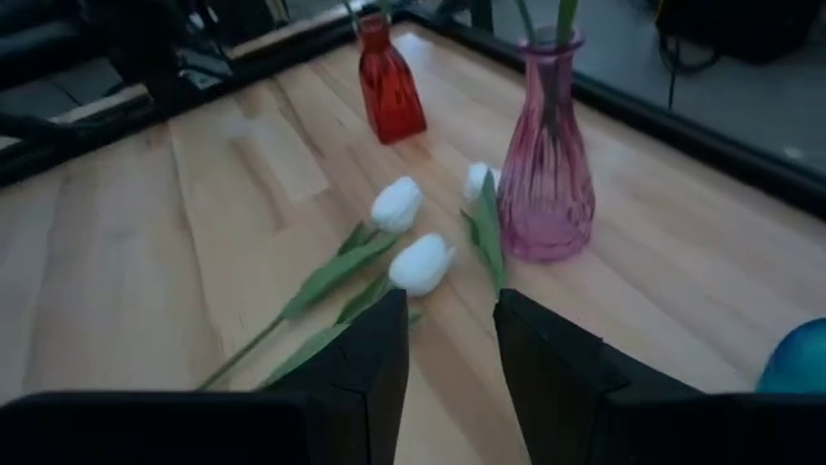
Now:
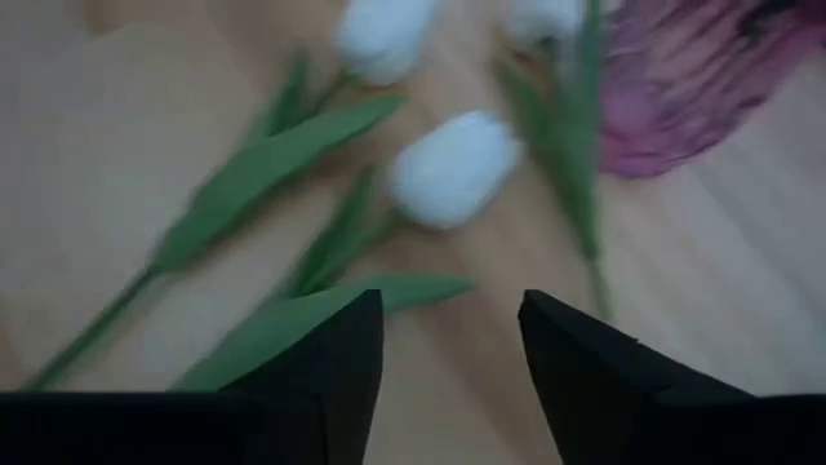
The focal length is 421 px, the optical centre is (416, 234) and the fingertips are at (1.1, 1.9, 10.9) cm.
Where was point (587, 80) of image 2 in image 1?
[488, 208]
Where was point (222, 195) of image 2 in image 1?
[315, 282]
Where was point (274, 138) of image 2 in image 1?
[340, 257]
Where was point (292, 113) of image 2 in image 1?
[350, 246]
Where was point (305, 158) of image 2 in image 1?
[355, 263]
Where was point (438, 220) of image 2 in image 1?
[414, 289]
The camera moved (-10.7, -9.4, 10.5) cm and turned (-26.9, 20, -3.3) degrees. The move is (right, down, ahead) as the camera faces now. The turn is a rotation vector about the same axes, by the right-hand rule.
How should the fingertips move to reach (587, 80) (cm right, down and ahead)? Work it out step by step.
In image 1: (488, 208)
Lens distortion: small
Corrected for the turn = (488, 208) rotated by (26.9, -20, 3.3) degrees = (344, -15)
Disparity in x = 344 - 587 = -243 px
Pixels from centre = 344 - 416 = -72 px
Depth = (focal length * move right - pixels from centre * move ahead) / disparity = (421 * (-10.7) - (-72) * 10.5) / (-243) = (-4504.7 - (-756)) / (-243) = -3748.7 / (-243) = 15.4 cm
Right of the camera = (x - centre x) * depth / focal length = (587 - 416) * 15.4 / 421 = 6.3 cm
Down from the camera = (y - centre y) * depth / focal length = (80 - 234) * 15.4 / 421 = -5.6 cm
Offset = (right, down, depth) - fingertips = (6.3, -5.6, 15.4) - (1.1, 1.9, 10.9) = (5.2, -7.5, 4.5) cm
Is that point where the fingertips would close? no
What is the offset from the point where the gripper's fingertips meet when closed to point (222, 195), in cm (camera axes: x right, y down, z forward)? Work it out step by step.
In image 1: (315, 282)
Lens distortion: small
Corrected for the turn = (315, 282) rotated by (26.9, -20, 3.3) degrees = (123, 53)
Disparity in y = 53 - 195 = -142 px
Pixels from centre = 53 - 234 = -181 px
Depth = (focal length * move down - pixels from centre * move ahead) / disparity = (421 * (-9.4) - (-181) * 10.5) / (-142) = (-3957.4 - (-1900.5)) / (-142) = -2056.9 / (-142) = 14.5 cm
Right of the camera = (x - centre x) * depth / focal length = (222 - 416) * 14.5 / 421 = -6.7 cm
Down from the camera = (y - centre y) * depth / focal length = (195 - 234) * 14.5 / 421 = -1.3 cm
Offset = (right, down, depth) - fingertips = (-6.7, -1.3, 14.5) - (1.1, 1.9, 10.9) = (-7.8, -3.2, 3.6) cm
Is that point where the fingertips would close? no
